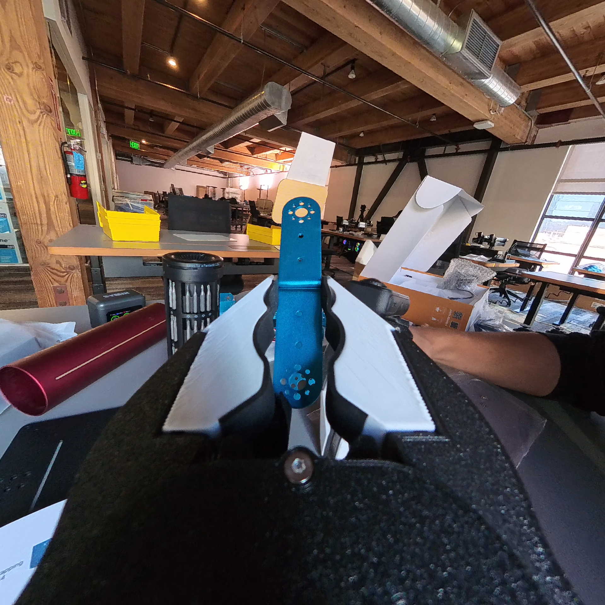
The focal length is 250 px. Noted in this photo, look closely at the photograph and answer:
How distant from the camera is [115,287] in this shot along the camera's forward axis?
262.4cm

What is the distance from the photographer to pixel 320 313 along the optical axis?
140 mm

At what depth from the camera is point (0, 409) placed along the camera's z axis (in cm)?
25.9

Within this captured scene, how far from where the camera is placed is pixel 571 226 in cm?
475.2

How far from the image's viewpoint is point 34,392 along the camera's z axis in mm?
277

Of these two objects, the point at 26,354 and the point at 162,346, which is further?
the point at 162,346

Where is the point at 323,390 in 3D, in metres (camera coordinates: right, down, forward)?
(0.019, 0.080, 0.231)

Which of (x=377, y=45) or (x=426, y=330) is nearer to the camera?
(x=426, y=330)

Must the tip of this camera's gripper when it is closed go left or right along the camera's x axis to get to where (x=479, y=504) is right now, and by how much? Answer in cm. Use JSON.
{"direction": "right", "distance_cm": 3.4}

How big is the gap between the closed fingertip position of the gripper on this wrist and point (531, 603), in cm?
13.4

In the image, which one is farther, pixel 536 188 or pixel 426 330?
pixel 536 188

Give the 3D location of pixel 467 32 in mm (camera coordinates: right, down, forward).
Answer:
(1645, -2694, 2536)

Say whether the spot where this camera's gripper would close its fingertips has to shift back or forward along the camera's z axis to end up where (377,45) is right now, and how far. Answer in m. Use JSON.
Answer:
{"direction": "forward", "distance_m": 2.551}

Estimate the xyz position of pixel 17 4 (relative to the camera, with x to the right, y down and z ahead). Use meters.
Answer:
(-1.646, -1.717, 1.464)

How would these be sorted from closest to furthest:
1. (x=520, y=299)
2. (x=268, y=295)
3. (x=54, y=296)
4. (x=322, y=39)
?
(x=268, y=295) < (x=54, y=296) < (x=322, y=39) < (x=520, y=299)

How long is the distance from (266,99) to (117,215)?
386.1 cm

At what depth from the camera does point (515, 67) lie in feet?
12.24

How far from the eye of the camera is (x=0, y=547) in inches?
6.48

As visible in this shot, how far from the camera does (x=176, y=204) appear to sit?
1867 millimetres

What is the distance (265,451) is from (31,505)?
0.19 m

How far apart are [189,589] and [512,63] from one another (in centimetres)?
602.1

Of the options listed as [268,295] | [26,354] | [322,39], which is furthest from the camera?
[322,39]

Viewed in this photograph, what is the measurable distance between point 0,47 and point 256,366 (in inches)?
106.55

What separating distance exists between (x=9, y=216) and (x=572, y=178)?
848.8 centimetres

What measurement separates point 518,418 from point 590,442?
0.257 feet

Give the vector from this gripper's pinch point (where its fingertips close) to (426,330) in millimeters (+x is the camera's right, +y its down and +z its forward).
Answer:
(196, 58, 248)
